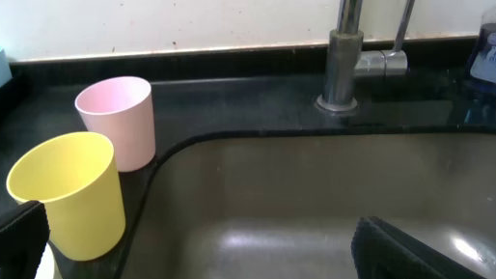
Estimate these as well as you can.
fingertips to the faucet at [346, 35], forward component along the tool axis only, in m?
0.286 m or so.

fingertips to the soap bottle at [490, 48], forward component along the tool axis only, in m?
0.303 m or so.

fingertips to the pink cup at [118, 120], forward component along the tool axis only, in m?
0.164 m or so.

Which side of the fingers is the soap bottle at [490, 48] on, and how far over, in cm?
31.9 cm right, approximately.

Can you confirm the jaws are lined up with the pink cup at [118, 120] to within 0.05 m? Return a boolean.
False

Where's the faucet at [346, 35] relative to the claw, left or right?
Right, no doubt.

